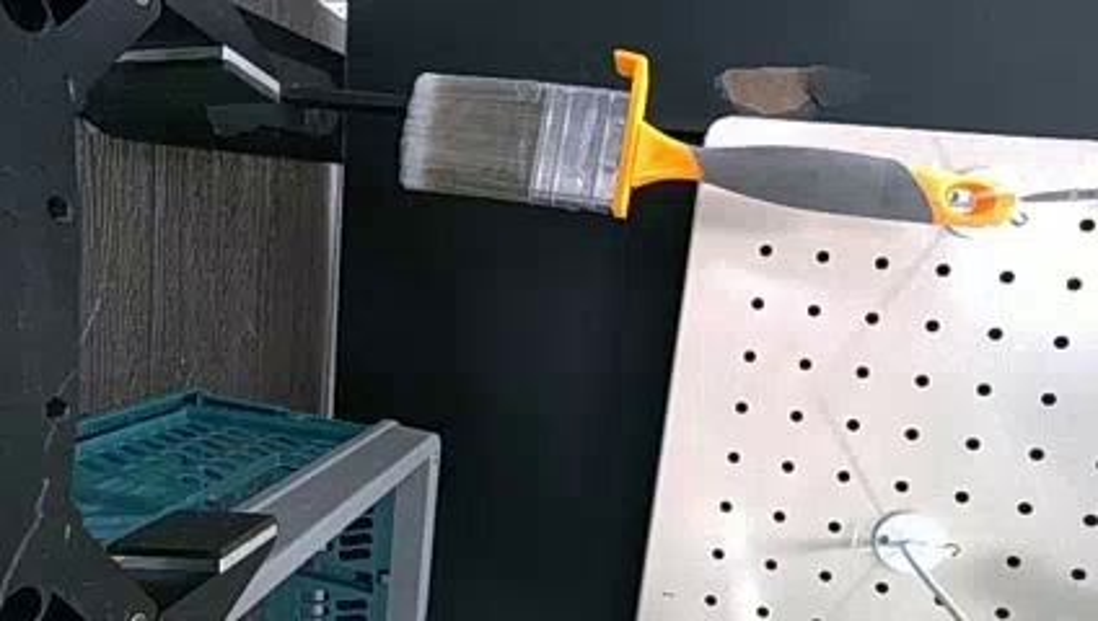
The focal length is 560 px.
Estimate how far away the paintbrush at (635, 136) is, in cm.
24.4
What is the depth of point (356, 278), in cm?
41.0
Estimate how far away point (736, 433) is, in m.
0.325
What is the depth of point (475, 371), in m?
0.395
